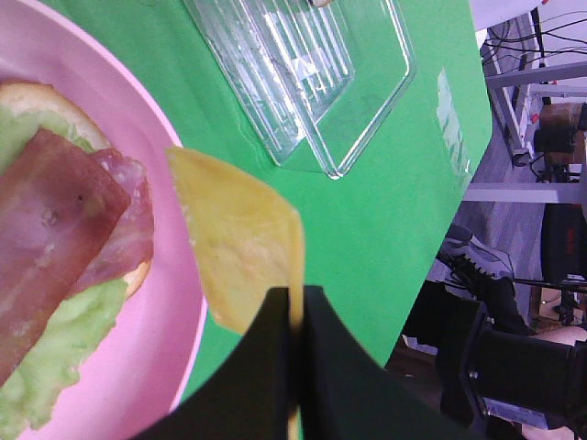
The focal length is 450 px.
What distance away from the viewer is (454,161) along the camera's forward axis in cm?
51.4

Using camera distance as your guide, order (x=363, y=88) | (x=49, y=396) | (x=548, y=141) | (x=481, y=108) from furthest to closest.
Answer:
1. (x=548, y=141)
2. (x=481, y=108)
3. (x=363, y=88)
4. (x=49, y=396)

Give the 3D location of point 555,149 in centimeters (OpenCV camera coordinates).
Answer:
(170.8, -32.3, 296.0)

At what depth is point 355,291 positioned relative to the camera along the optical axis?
36.8 centimetres

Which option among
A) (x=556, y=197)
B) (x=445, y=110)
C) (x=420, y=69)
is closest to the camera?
(x=420, y=69)

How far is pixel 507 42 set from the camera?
2.615 m

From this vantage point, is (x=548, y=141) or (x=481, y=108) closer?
(x=481, y=108)

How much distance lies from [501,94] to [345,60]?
8.425 ft

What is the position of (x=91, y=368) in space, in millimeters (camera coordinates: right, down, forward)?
(-86, 72, 196)

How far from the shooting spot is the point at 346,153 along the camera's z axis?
10.68 inches

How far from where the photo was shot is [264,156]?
282mm

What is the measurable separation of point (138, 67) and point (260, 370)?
0.178 m

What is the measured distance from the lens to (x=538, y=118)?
9.916 ft

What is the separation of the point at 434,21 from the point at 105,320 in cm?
42.3

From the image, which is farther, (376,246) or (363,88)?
(376,246)

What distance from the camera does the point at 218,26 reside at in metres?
0.242

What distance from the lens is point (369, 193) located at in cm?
37.9

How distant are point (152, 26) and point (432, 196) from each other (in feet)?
1.118

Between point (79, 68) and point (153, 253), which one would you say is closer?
point (79, 68)

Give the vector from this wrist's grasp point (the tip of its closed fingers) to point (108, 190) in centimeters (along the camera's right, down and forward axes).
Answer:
(-6.9, -3.5, 5.1)

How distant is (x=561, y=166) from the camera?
9.721 ft

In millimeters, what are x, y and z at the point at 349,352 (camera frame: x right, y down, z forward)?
(11, 28, 84)

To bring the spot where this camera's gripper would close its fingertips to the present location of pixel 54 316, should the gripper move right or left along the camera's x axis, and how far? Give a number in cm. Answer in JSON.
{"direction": "left", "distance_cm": 8.4}

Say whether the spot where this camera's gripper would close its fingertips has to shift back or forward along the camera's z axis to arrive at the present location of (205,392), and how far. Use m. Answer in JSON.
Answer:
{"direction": "back", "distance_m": 0.049}

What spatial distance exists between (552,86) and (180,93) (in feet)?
11.050

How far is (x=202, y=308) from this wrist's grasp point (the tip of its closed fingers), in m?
0.098

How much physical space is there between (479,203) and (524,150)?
2.097 feet
